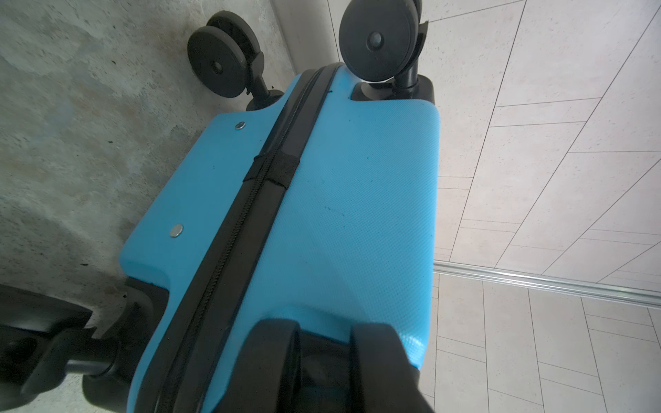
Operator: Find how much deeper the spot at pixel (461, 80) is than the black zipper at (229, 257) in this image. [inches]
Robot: 10.9 in behind.
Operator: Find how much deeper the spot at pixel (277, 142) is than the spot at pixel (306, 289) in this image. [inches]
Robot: 2.3 in behind.
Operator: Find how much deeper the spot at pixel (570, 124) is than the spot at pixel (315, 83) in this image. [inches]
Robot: 7.8 in behind.
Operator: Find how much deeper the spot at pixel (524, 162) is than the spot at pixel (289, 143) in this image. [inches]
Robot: 12.0 in behind.
